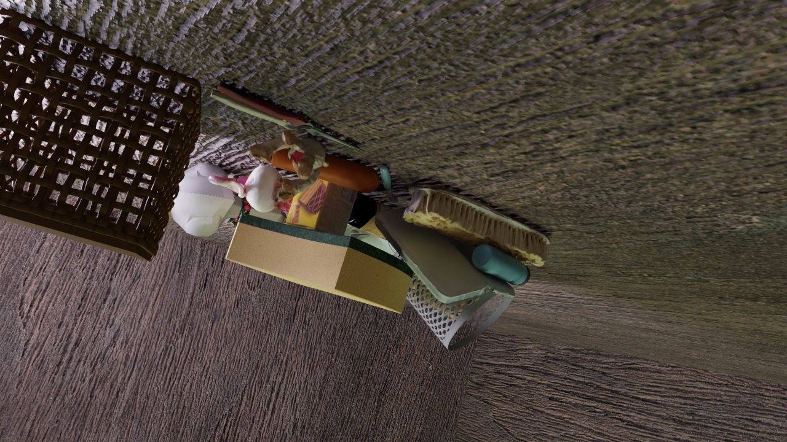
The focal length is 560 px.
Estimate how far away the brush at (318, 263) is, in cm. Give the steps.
Edges: (234, 234), (409, 285)
Physical size across the view ≈ 28.9 cm
Size in pixels = √((409 − 234)² + (285 − 234)²) = 182 px
Distance = focal length × physical size / size in pixels = 560 × 28.9 / 182 = 88.9 cm
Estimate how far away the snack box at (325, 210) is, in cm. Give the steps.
Edges: (292, 198), (350, 216)
Physical size across the view ≈ 9.6 cm
Size in pixels = √((350 − 292)² + (216 − 198)²) = 61 px
Distance = focal length × physical size / size in pixels = 560 × 9.6 / 61 = 88.1 cm
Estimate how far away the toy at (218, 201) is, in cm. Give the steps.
Edges: (170, 215), (282, 216)
Physical size across the view ≈ 21.8 cm
Size in pixels = √((282 − 170)² + (216 − 215)²) = 112 px
Distance = focal length × physical size / size in pixels = 560 × 21.8 / 112 = 109.0 cm
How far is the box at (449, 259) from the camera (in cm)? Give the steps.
Edges: (378, 211), (511, 295)
Physical size across the view ≈ 25.2 cm
Size in pixels = √((511 − 378)² + (295 − 211)²) = 157 px
Distance = focal length × physical size / size in pixels = 560 × 25.2 / 157 = 89.9 cm
